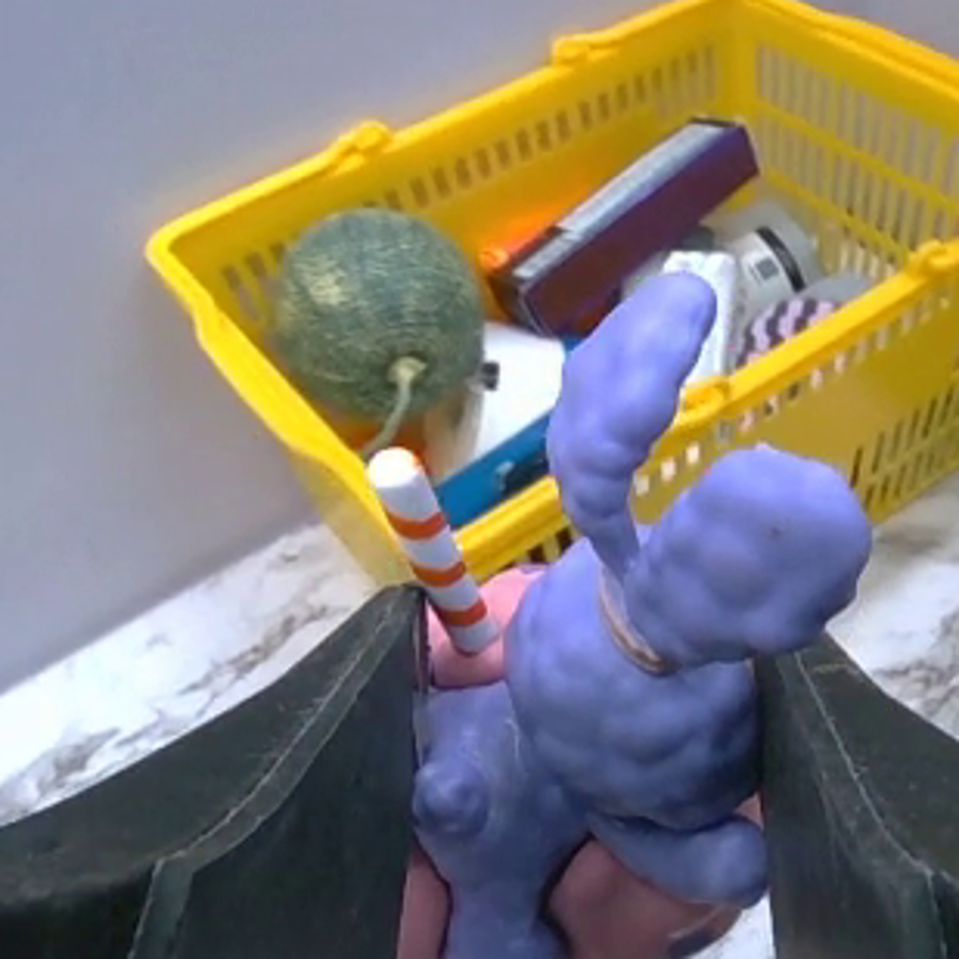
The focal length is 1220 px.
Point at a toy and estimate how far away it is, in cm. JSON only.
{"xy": [377, 311], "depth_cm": 65.1}
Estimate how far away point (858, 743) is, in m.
0.095
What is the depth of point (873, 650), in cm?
73.2
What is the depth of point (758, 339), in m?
0.779
